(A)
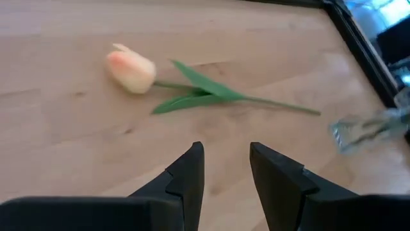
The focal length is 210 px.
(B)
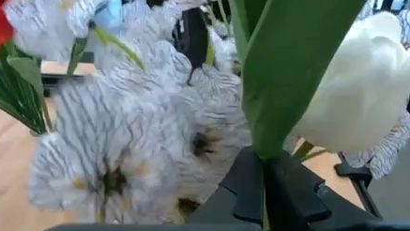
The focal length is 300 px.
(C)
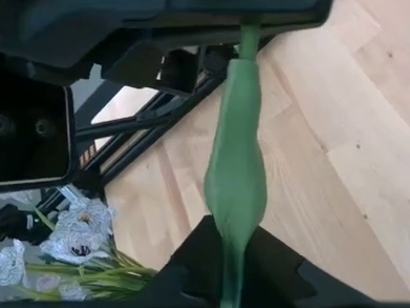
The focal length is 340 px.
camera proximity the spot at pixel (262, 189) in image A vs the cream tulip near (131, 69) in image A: the spot at pixel (262, 189) in image A
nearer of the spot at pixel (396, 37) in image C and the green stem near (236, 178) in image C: the green stem near (236, 178) in image C
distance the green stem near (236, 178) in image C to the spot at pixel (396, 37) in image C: 43 cm
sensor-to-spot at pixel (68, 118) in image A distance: 17 cm
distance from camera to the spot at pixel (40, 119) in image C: 14 cm
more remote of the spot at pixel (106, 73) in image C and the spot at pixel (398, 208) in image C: the spot at pixel (398, 208) in image C
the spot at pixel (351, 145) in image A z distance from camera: 33 cm
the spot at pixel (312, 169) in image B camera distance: 52 cm
